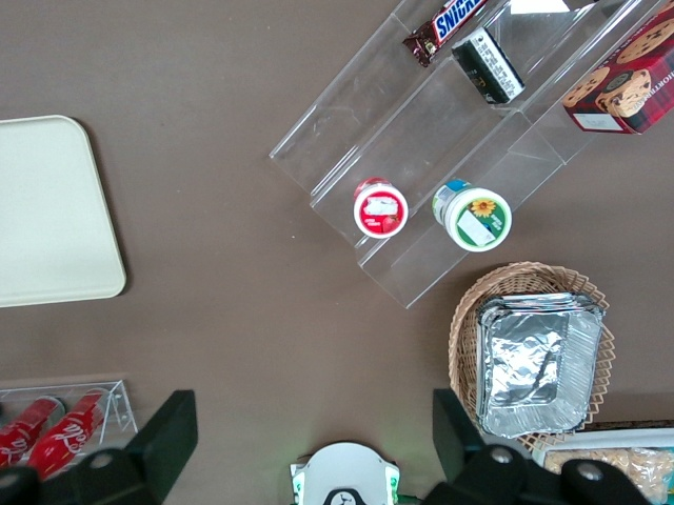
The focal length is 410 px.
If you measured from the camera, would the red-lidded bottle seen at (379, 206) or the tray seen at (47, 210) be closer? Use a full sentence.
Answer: Between the tray seen at (47, 210) and the red-lidded bottle seen at (379, 206), the nearer to the camera turns out to be the red-lidded bottle.
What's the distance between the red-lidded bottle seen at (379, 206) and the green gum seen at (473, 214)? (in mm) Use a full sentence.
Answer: Measured point to point, the red-lidded bottle seen at (379, 206) and the green gum seen at (473, 214) are 96 mm apart.
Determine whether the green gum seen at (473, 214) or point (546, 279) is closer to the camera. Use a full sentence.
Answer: Between the green gum seen at (473, 214) and point (546, 279), the lens is nearest to the green gum seen at (473, 214).
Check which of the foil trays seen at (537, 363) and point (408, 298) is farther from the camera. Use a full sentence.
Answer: As for the foil trays seen at (537, 363) and point (408, 298), the farther away is the foil trays seen at (537, 363).
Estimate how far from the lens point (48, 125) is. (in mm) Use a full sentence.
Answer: From where the picture was taken, point (48, 125) is about 549 mm away.
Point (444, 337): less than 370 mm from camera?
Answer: no
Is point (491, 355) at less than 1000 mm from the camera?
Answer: yes
